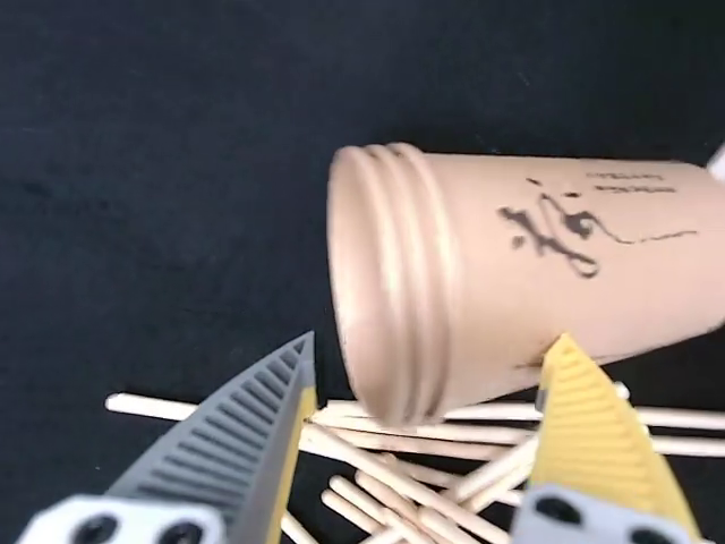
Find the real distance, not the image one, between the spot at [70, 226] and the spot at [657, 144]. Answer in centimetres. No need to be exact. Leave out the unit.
17
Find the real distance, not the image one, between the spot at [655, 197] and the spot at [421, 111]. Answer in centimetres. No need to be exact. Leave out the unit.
7
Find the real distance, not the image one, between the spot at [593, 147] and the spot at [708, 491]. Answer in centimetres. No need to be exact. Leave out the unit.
14
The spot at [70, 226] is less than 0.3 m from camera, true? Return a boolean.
True
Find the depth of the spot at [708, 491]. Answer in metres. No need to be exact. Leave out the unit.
0.19
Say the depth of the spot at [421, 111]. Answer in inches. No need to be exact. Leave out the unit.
6
